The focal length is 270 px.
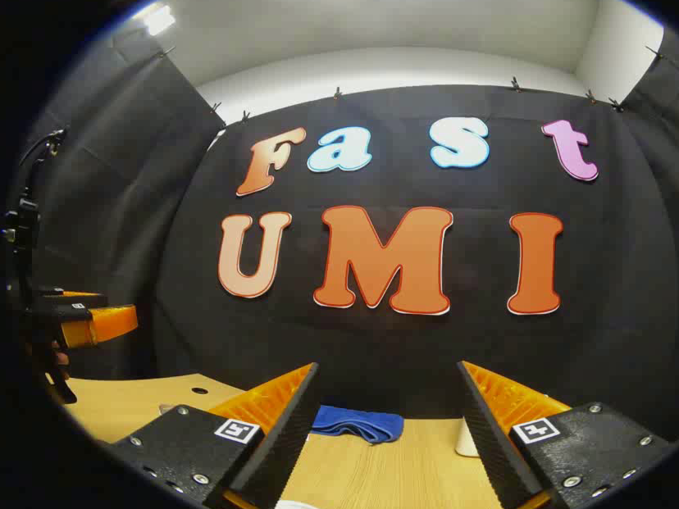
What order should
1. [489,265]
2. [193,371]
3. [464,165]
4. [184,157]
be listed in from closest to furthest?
[489,265]
[464,165]
[193,371]
[184,157]

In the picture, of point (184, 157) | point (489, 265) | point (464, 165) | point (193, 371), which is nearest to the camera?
point (489, 265)

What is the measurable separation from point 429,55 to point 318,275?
1274mm

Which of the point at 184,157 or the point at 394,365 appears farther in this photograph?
the point at 184,157

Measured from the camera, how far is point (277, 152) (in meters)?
0.90

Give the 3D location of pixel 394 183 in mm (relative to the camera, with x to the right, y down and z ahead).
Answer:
(148, -225, 689)

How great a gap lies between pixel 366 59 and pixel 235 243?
1.16 m

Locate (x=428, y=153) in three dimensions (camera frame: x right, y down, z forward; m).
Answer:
(0.249, -0.336, 0.678)

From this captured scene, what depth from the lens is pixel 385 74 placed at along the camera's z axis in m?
1.00

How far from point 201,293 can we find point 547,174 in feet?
3.80

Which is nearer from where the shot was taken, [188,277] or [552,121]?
[552,121]

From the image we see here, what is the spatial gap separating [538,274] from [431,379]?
38.8 centimetres

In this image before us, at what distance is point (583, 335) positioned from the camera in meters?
0.39

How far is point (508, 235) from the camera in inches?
20.48

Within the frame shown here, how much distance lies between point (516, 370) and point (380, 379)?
1.127ft

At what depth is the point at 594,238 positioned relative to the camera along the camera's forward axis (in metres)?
0.42

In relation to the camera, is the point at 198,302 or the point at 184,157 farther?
the point at 184,157

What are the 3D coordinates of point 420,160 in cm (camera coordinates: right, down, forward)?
(22.3, -31.0, 68.2)

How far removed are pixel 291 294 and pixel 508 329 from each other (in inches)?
22.30

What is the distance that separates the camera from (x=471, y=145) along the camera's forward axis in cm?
63.0

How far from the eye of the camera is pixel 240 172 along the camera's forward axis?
94.0 centimetres

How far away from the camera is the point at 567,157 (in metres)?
0.49

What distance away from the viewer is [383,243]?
65.1cm
